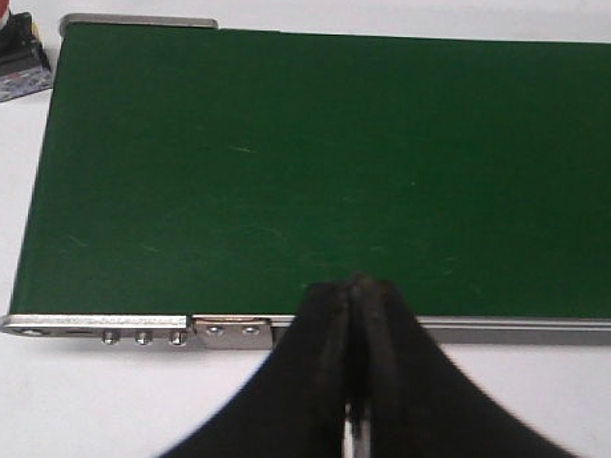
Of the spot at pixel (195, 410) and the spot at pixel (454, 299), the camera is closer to the spot at pixel (454, 299).
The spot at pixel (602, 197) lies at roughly 30.9 centimetres from the camera.
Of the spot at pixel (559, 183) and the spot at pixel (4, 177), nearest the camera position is the spot at pixel (559, 183).
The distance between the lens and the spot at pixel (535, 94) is 32.6 centimetres.
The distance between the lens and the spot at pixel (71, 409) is 34.2 centimetres.
